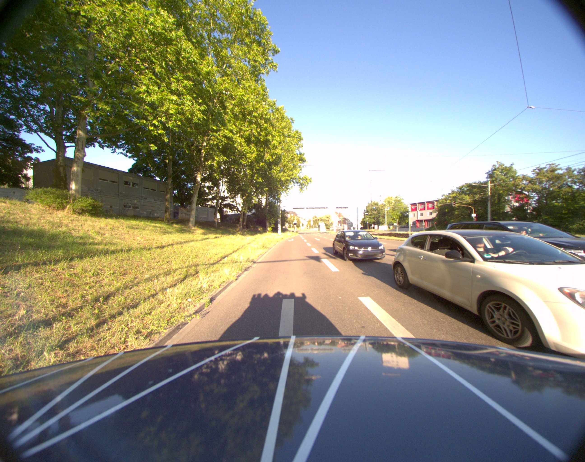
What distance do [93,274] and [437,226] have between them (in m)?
68.9

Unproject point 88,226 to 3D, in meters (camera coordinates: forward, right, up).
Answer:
(9.96, -9.95, 0.34)

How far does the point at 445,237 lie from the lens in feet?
14.6

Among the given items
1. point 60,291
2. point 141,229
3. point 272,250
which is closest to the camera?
point 60,291

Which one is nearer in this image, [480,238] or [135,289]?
[480,238]

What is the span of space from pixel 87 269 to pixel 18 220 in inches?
207

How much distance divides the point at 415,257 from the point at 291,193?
26.0 m

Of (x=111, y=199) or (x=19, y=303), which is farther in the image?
(x=111, y=199)

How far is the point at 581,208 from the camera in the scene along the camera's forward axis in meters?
30.0

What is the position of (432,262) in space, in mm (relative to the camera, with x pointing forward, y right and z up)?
(3962, 2673, -557)

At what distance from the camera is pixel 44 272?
487 cm

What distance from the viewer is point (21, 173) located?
64.3ft

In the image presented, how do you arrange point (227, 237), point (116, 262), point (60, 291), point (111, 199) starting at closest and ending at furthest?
point (60, 291) → point (116, 262) → point (227, 237) → point (111, 199)

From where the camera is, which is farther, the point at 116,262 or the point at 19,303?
the point at 116,262

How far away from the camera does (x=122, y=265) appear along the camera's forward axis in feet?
21.8

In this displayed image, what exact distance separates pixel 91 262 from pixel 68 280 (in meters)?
1.61

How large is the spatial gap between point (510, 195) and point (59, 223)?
62.8 m

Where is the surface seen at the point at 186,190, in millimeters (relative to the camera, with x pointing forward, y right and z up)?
(34791, -18111, 7195)

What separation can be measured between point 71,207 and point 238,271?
9964 millimetres

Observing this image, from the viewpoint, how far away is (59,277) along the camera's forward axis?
491 cm

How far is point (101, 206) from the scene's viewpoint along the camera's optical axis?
1194cm

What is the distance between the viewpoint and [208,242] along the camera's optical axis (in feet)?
52.0

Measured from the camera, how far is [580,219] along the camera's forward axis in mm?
30513
